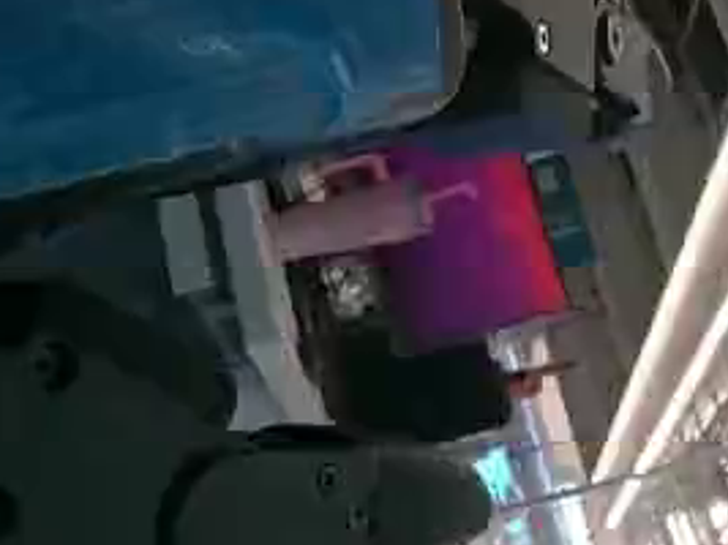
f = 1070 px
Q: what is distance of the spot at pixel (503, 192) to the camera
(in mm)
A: about 2021 mm
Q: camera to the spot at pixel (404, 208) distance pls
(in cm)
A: about 172.4 cm
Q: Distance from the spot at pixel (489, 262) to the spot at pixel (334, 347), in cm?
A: about 35.6 cm
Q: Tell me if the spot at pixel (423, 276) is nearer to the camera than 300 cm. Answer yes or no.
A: yes
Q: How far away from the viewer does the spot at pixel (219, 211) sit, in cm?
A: about 163.9 cm
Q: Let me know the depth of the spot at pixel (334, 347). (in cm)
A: about 214.5 cm
